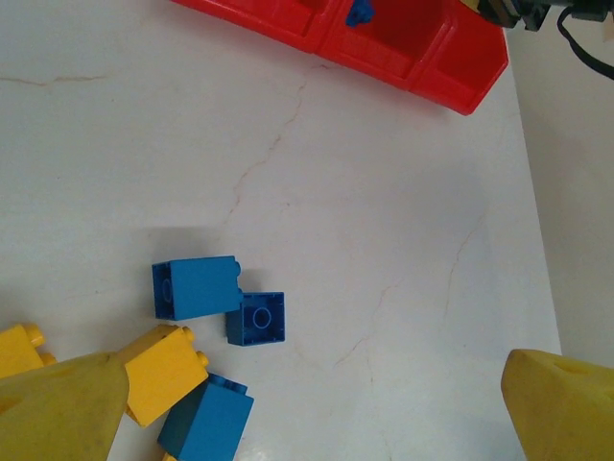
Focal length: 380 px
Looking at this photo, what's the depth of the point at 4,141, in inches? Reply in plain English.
The z-distance from the camera to the point at 4,141 is 7 in.
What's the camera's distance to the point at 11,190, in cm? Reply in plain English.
The distance between the lens and the point at 11,190 is 18 cm.
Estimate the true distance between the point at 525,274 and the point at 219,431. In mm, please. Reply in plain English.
The straight-line distance between the point at 525,274 and the point at 219,431 is 510 mm.
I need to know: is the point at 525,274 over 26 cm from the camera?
yep
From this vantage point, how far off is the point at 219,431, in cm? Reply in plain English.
Seen from the camera, the point at 219,431 lies at a depth of 20 cm.
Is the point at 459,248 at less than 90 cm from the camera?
yep
